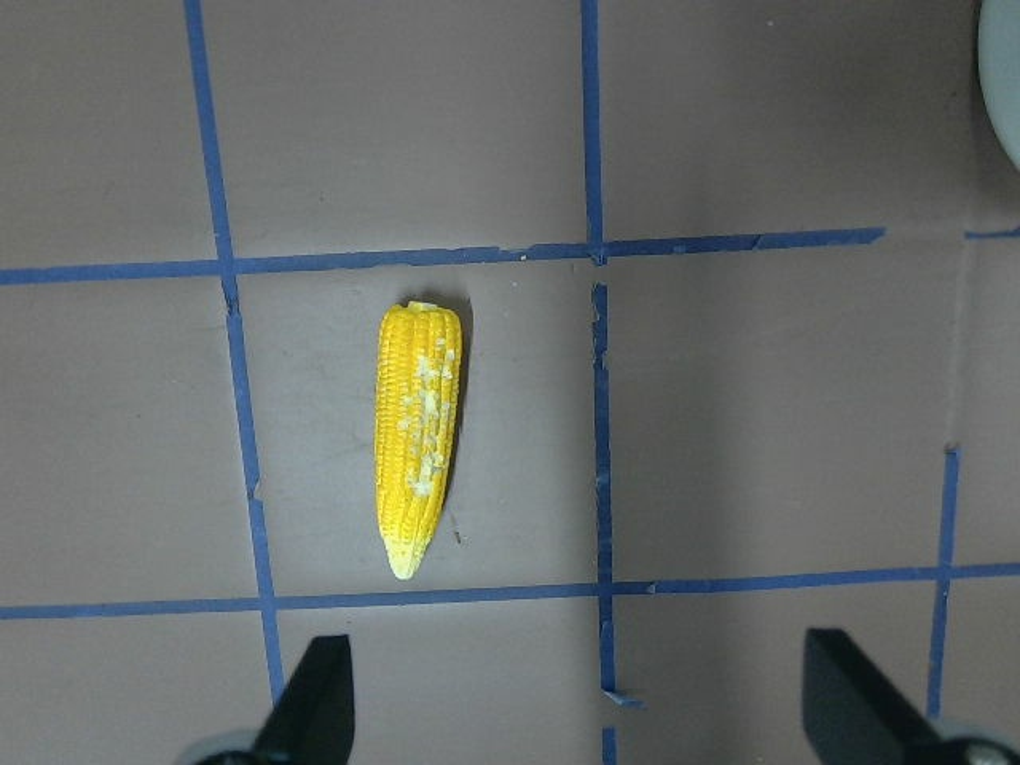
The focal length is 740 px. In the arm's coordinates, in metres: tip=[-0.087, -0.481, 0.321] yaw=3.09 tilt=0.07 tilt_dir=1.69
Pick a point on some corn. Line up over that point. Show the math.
Corn: at (419, 335)
Spot straight below the gripper: (529, 377)
Error right in the picture ≈ -0.067 m
Error up in the picture ≈ 0.036 m
Picture right, in the arm's axes = (cos(yaw), sin(yaw)) = (cos(3.09), sin(3.09)) = (-0.999, 0.052)
Picture up, in the arm's axes = (-sin(yaw), cos(yaw)) = (-0.052, -0.999)
Move = error right × picture right + error up × picture up = -0.067 × (-0.999, 0.052) + 0.036 × (-0.052, -0.999) = (0.065, -0.039) m
Goal = tip + move = (-0.087, -0.481) + (0.065, -0.039) = (-0.022, -0.520) m
Distance to move = √(0.065² + (-0.039)²) = 0.076 m
Already lined up (within 0.02 m)? 0.076 ≥ 0.02, so no
